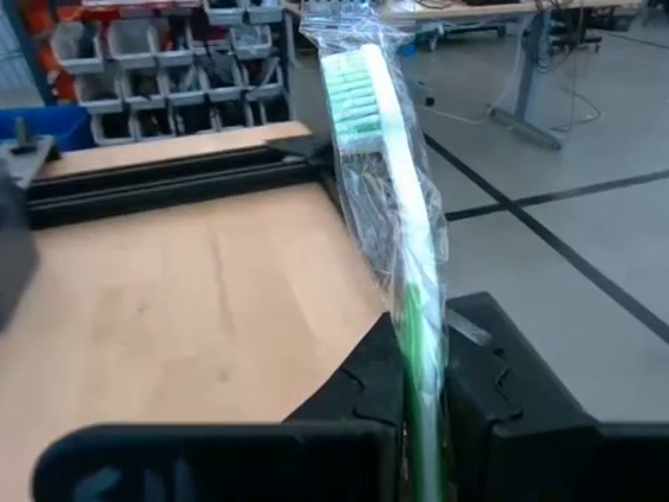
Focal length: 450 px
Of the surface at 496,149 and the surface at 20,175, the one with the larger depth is the surface at 496,149.
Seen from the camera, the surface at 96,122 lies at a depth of 6.3ft.
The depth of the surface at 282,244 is 1.3ft.
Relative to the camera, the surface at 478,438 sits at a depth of 0.2ft.
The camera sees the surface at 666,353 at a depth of 4.3ft.
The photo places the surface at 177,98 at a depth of 6.2ft.
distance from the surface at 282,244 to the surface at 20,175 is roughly 0.9ft
